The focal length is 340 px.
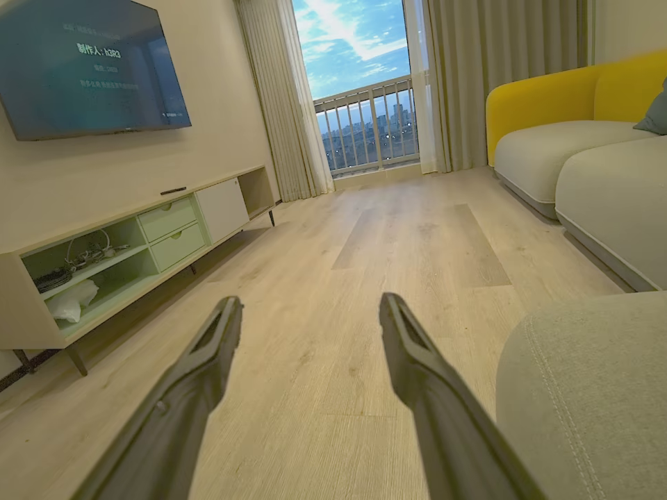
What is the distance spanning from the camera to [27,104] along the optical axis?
128.5 centimetres

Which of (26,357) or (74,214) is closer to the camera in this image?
(26,357)

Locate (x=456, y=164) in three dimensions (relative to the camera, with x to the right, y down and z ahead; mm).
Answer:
(1219, -853, 3539)

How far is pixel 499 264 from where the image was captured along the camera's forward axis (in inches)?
54.76

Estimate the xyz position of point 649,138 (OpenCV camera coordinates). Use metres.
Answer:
(1.139, -0.403, 1.291)

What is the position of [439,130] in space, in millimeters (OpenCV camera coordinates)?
(1042, -1179, 3485)

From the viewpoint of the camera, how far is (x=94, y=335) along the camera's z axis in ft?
4.942

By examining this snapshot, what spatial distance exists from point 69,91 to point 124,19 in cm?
67.1

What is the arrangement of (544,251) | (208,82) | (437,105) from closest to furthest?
(544,251), (208,82), (437,105)

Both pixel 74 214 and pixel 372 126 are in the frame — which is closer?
pixel 74 214

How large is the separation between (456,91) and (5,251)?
355.4 cm

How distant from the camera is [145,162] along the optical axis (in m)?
1.990

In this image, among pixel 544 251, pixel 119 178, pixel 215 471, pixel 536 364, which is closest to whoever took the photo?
pixel 536 364

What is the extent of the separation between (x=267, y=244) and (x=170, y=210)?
76.5 cm

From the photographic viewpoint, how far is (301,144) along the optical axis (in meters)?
3.717

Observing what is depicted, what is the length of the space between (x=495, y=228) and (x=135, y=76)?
2.114m

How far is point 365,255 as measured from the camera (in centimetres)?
177.5

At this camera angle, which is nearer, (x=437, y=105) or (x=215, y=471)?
(x=215, y=471)

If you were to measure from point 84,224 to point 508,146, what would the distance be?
90.88 inches

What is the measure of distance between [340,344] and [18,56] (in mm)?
1692

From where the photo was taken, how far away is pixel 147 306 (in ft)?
5.607

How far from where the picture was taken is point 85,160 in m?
1.606

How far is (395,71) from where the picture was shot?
11.846ft
